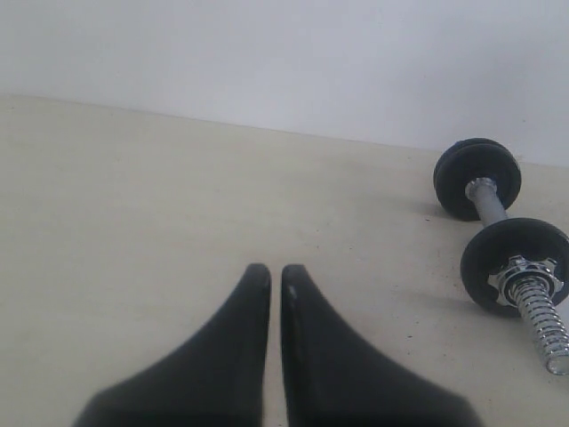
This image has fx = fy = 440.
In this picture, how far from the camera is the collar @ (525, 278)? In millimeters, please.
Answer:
343 millimeters
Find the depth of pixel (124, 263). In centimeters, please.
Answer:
38.2 centimeters
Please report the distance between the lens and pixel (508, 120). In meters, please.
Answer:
0.631 meters
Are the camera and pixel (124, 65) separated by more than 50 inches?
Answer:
No
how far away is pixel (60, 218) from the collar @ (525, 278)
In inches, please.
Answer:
16.2 inches
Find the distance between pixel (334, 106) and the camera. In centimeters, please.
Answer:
63.1 centimeters
